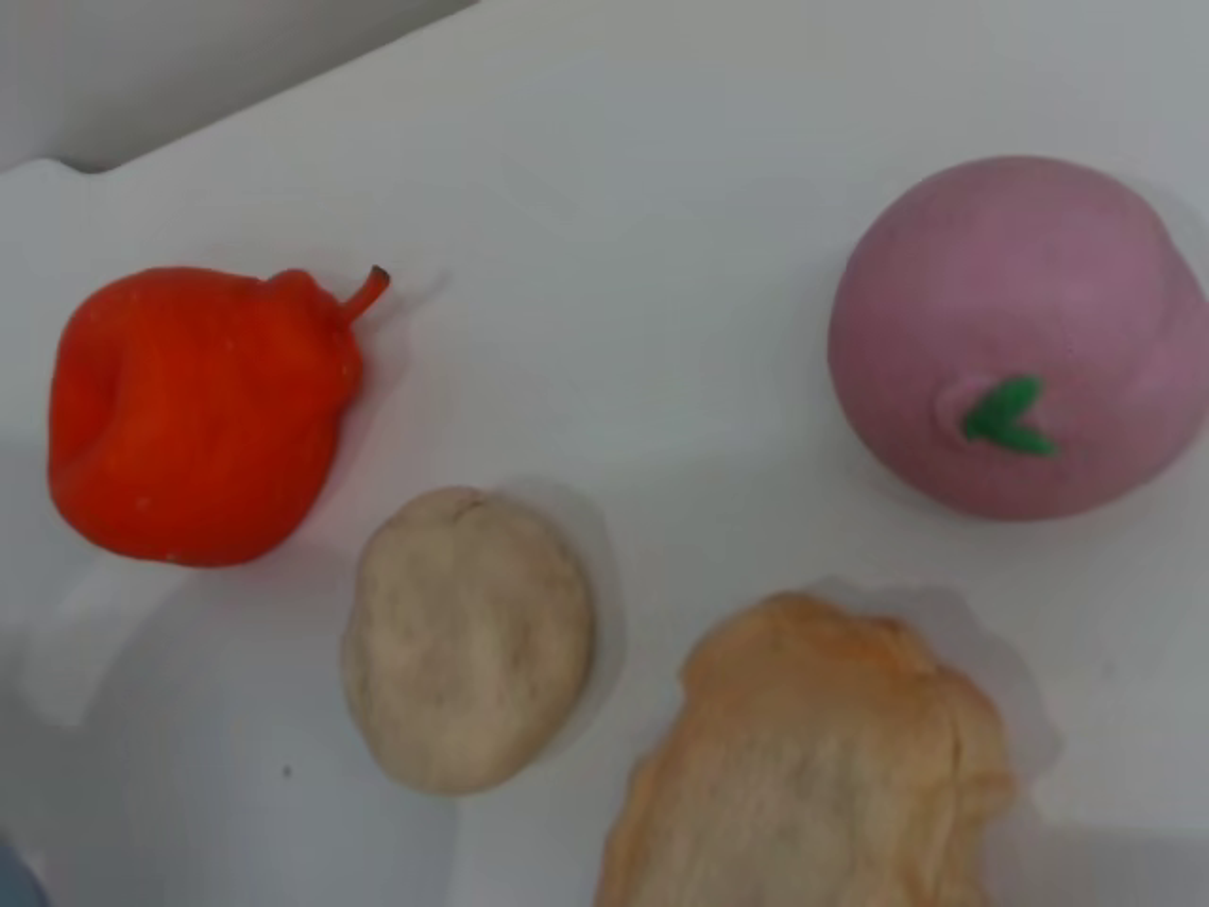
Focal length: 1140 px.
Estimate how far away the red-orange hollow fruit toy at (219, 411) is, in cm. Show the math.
Physical span: about 7.8 cm
Edges: (219, 273), (219, 565)
Apparent span = 565 - 273 = 292 px
Depth = focal length * physical span / apparent span = 1140 * 7.8 / 292 = 30.5 cm
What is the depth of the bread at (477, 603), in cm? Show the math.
Physical span: about 6.3 cm
Edges: (436, 793), (500, 497)
Apparent span = sqrt((500 - 436)^2 + (793 - 497)^2) = 303 px
Depth = focal length * physical span / apparent span = 1140 * 6.3 / 303 = 23.7 cm
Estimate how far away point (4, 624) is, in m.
0.38
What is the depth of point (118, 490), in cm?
28.5
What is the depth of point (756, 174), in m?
0.28
